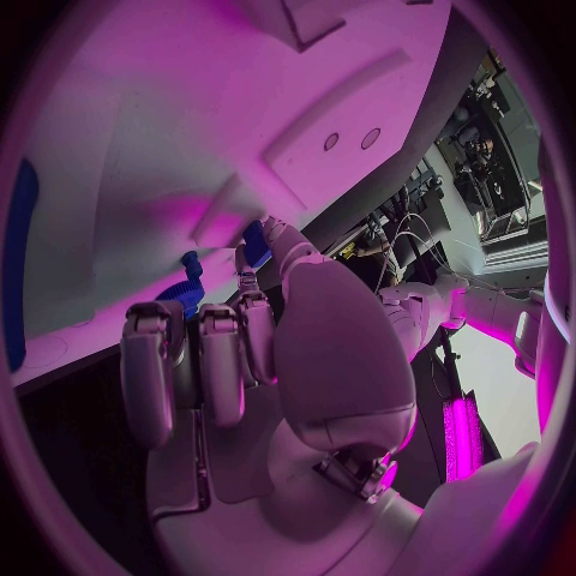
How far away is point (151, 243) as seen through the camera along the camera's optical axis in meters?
0.08

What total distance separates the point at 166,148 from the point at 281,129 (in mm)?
59

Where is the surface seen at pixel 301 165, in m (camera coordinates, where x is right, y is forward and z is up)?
(0.012, 0.099, 0.068)

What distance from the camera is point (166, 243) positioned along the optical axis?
0.09 meters

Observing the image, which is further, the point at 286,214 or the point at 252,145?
the point at 286,214

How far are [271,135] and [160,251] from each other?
93 millimetres

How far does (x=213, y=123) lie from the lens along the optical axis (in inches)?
2.00

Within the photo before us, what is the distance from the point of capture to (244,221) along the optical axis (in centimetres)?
11.8

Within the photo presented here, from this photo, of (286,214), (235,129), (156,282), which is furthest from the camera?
(286,214)

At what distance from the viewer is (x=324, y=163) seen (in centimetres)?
11.2

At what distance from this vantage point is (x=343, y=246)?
1.61 m

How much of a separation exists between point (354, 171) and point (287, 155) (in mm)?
111

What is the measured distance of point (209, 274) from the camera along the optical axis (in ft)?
0.57

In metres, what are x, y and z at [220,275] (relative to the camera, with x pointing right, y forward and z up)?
(-0.082, 0.200, 0.014)

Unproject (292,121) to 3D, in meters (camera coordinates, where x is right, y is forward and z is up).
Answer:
(0.005, 0.071, 0.074)

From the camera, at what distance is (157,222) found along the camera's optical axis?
72mm

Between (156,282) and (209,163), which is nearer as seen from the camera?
(209,163)

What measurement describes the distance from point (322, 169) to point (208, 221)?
9.5cm

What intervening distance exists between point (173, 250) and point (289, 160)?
0.310 ft

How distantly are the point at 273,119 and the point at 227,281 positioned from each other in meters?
0.20

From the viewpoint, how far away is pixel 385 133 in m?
0.11

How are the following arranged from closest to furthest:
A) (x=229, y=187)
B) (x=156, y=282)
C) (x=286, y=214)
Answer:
(x=229, y=187) < (x=156, y=282) < (x=286, y=214)

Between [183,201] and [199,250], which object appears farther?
[199,250]
